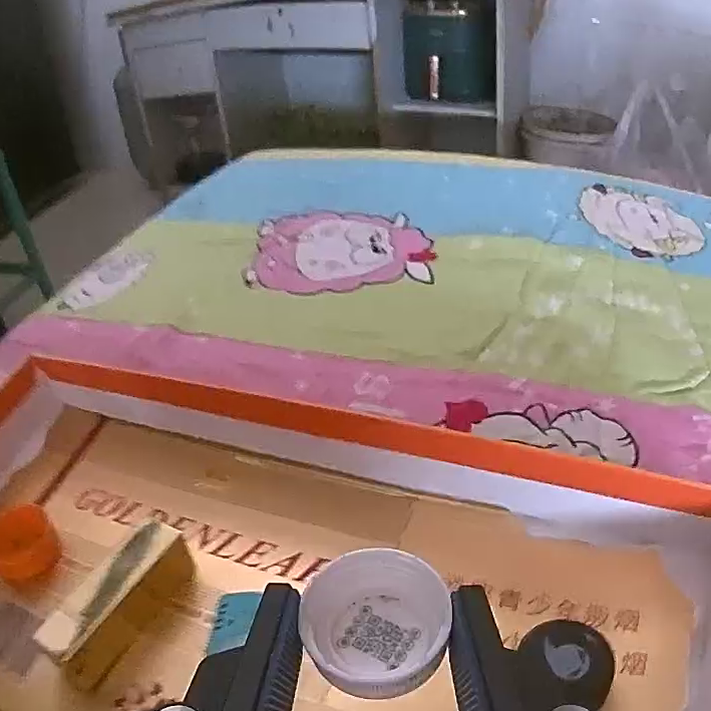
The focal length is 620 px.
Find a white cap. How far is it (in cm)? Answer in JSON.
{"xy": [377, 624], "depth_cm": 11.8}
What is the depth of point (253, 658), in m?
0.095
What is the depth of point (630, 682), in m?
0.161
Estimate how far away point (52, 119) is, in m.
2.185
